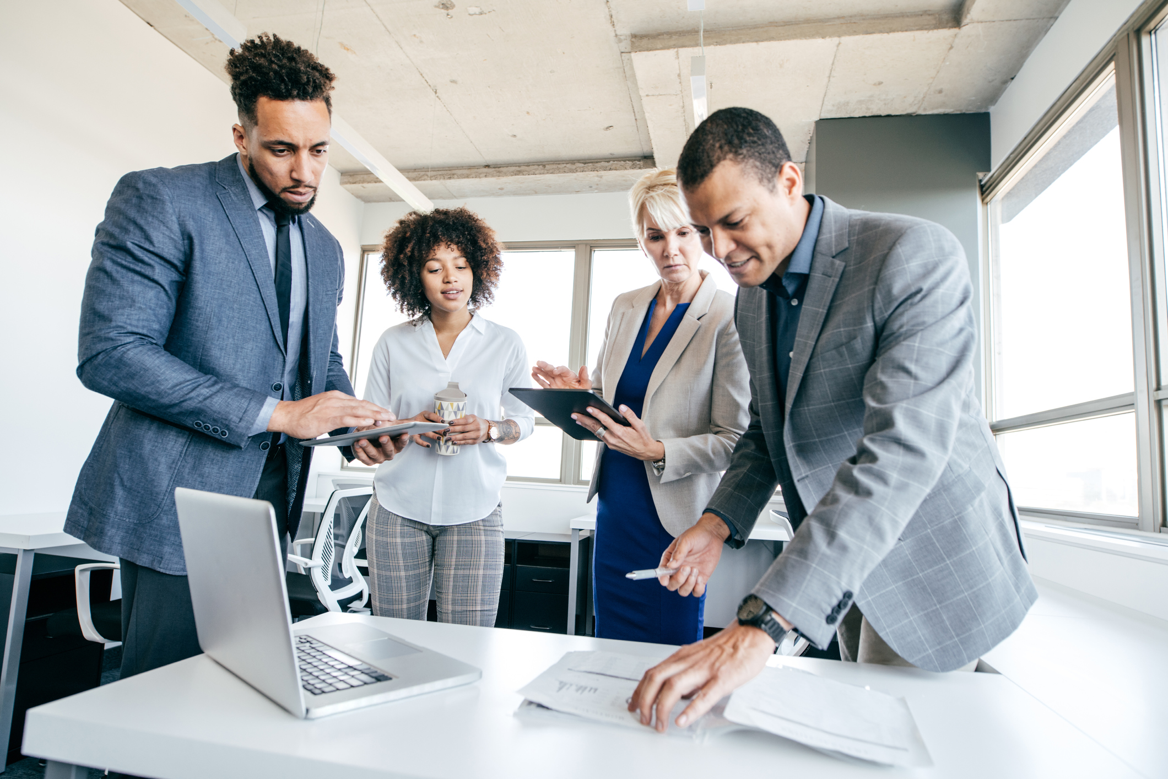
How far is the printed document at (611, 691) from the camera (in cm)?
82.2
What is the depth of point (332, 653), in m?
0.796
